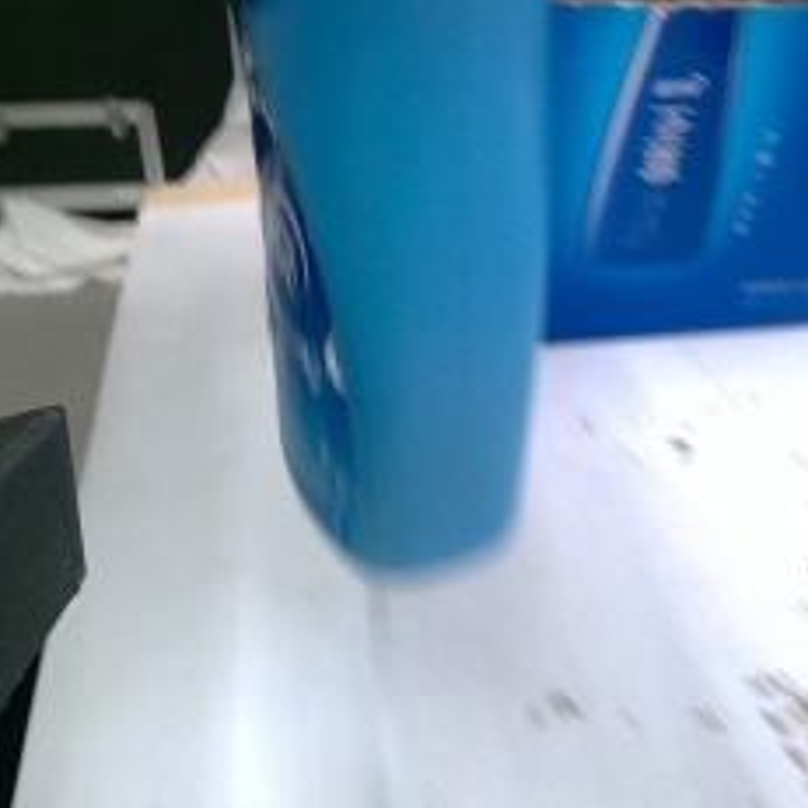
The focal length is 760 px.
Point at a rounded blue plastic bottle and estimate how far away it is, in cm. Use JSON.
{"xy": [397, 68], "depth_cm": 9.8}
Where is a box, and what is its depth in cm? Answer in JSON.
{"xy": [746, 78], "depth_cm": 32.3}
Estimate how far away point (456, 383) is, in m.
0.128
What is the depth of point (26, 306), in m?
1.722
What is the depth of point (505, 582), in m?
0.273
